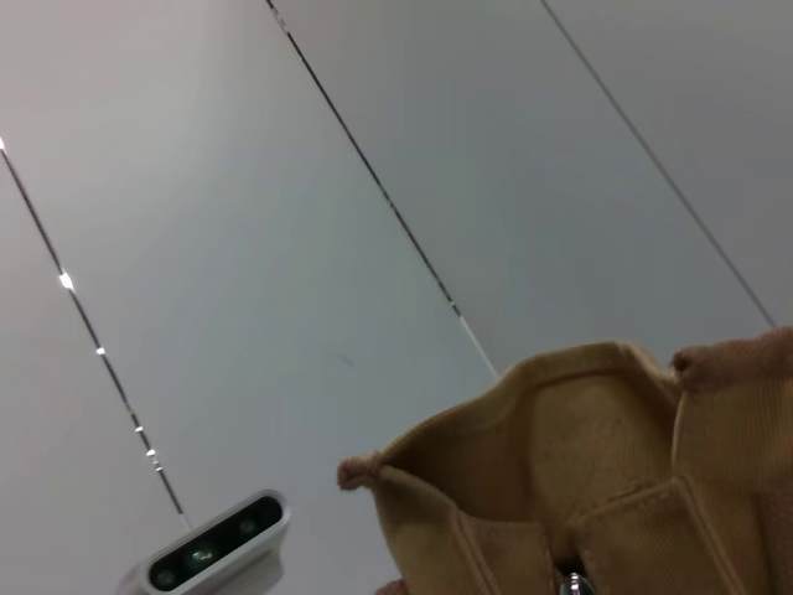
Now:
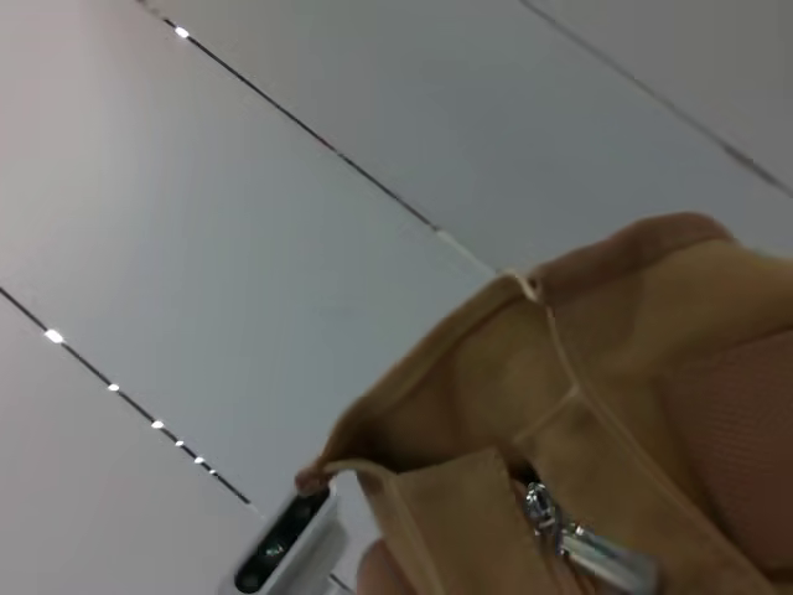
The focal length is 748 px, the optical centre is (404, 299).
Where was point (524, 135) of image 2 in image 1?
[587, 261]
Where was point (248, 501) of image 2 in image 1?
[181, 511]
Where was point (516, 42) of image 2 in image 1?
[612, 172]
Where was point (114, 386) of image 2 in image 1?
[101, 349]
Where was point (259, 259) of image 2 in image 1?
[287, 284]
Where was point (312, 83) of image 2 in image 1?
[402, 145]
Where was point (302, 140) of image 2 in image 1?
[371, 193]
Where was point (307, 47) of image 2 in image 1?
[412, 110]
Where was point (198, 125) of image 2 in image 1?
[281, 143]
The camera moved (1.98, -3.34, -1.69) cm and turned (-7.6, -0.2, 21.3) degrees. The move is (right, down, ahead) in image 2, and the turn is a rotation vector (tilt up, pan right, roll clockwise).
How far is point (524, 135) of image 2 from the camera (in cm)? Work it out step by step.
Match in image 1: (587, 261)
Lens distortion: small
Without the rotation = (587, 261) rotated by (7.6, 0.2, -21.3) degrees = (548, 96)
Shift in y = 96 - 135 = -39 px
Pixels from centre = 96 - 299 = -203 px
Depth = (focal length * move down - pixels from centre * move ahead) / shift = (748 * (-3.34) - (-203) * (-1.69)) / (-39) = (-2498.32 - 343.07) / (-39) = -2841.39 / (-39) = 72.9 cm
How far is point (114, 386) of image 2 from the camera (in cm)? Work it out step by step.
Match in image 1: (101, 349)
Lens distortion: small
Without the rotation = (101, 349) rotated by (7.6, 0.2, -21.3) degrees = (127, 357)
Shift in y = 357 - 386 = -29 px
Pixels from centre = 357 - 299 = 58 px
Depth = (focal length * move down - pixels from centre * move ahead) / shift = (748 * (-3.34) - 58 * (-1.69)) / (-29) = (-2498.32 - (-98.02)) / (-29) = -2400.3 / (-29) = 82.8 cm
